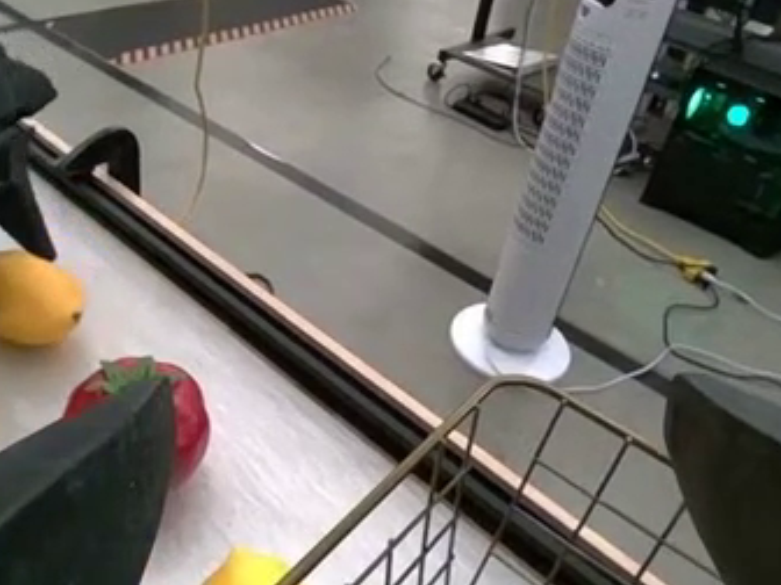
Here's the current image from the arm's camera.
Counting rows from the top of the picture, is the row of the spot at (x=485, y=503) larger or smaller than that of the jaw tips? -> larger
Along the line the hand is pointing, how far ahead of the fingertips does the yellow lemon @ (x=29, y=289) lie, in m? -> approximately 0.310 m
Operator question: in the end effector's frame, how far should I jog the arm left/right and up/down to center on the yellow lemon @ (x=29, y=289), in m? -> 0.197 m to the left, 0.099 m down
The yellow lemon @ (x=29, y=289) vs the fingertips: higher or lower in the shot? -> higher
